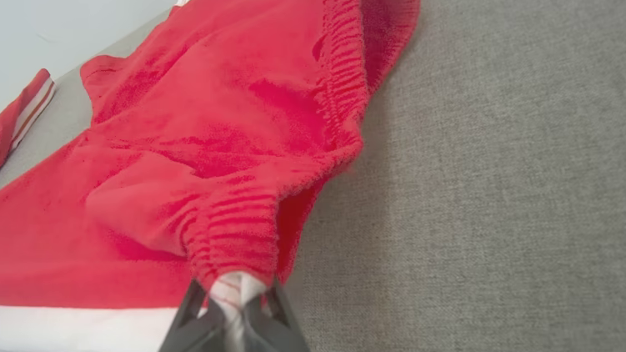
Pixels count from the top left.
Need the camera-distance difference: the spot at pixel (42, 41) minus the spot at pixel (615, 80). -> 0.567 meters.
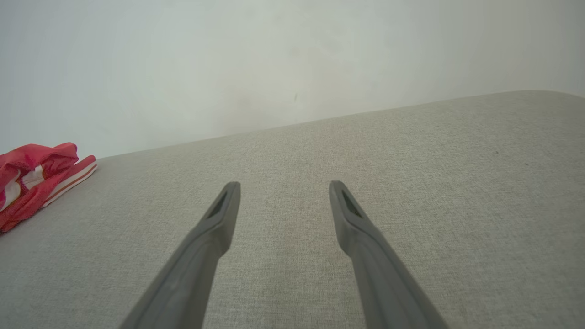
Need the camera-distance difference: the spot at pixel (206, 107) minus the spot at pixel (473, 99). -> 0.221 meters.
